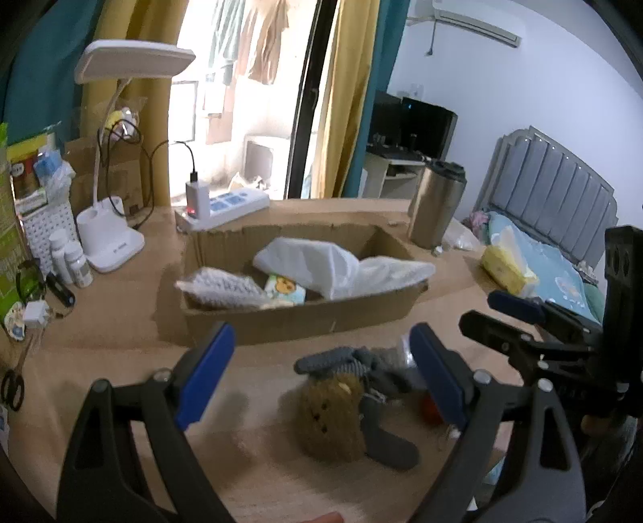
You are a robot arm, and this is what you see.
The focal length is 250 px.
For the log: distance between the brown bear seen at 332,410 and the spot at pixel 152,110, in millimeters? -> 602 millimeters
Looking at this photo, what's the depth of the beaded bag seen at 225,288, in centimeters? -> 21.0 centimeters
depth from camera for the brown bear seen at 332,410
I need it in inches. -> 6.4 inches
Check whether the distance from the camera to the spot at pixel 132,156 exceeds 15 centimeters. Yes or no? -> yes
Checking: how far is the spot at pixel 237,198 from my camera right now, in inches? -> 17.9 inches
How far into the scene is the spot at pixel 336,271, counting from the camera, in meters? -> 0.266 meters
